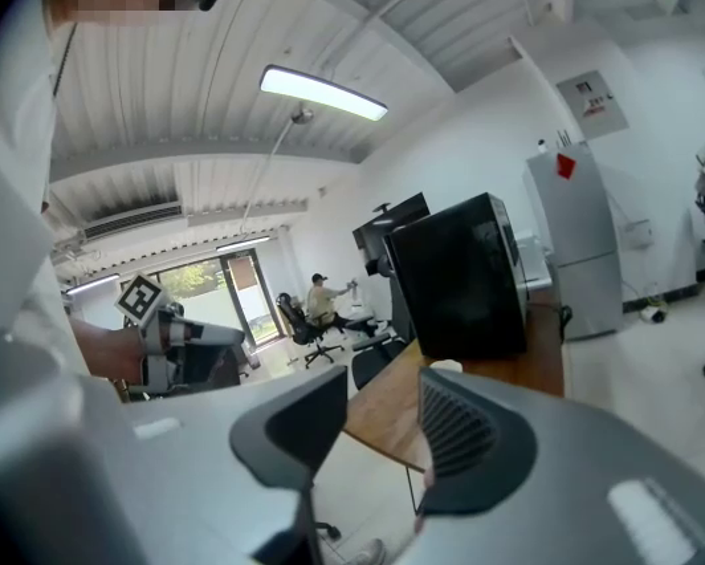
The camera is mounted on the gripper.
Need depth of point 404,169 from the camera. Roughly is fine.
=> 2.3 m
Quick one: depth of point 280,170? Roughly is fine.
=> 2.7 m
I want to know how far point 355,438 is from the camera. Roughly is fine.
=> 0.5 m
Tell me the distance between the camera and point 241,219. Roughly is fine.
=> 3.4 m
